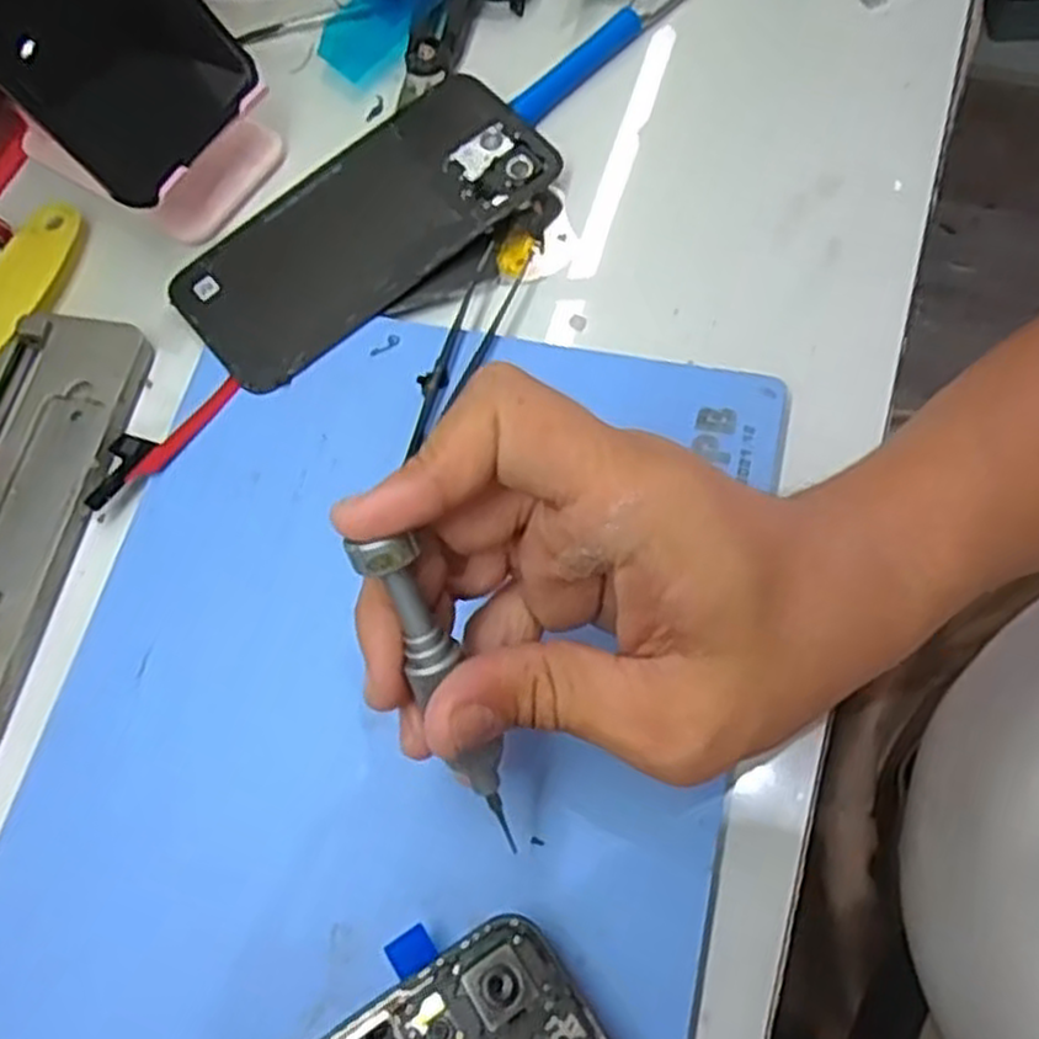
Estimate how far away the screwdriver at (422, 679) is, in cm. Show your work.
Edges: (373, 541), (517, 851)
True size parallel to the image plane ≈ 9.1 cm
Apparent size = √((517 - 373)² + (851 - 541)²) = 342 px
Focal length ≈ 920 px
Distance from the camera = focal length × true size / apparent size = 920 × 9.1 / 342 = 24.5 cm
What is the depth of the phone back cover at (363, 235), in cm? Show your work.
Edges: (206, 348), (518, 117)
True size parallel to the image plane ≈ 15.7 cm
Apparent size = √((518 - 206)² + (348 - 117)²) = 388 px
Distance from the camera = focal length × true size / apparent size = 920 × 15.7 / 388 = 37.2 cm
